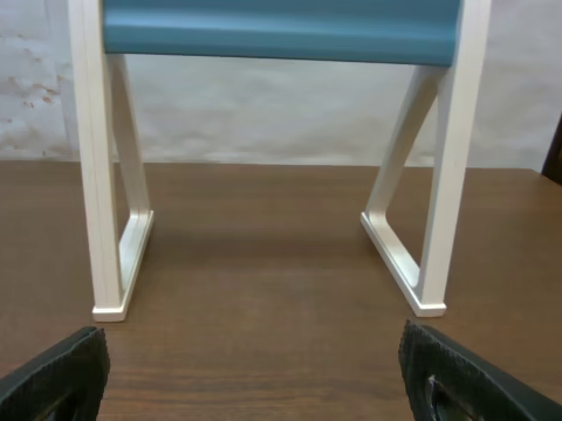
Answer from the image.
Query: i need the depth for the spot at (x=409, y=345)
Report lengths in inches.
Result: Approximately 3.8 inches.
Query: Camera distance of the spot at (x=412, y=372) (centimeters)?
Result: Approximately 9.4 centimeters.
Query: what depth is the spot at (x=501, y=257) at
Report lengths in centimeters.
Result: Approximately 45.8 centimeters.
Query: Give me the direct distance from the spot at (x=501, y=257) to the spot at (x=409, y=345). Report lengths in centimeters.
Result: Approximately 42.5 centimeters.
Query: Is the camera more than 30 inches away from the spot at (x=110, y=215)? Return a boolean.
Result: False
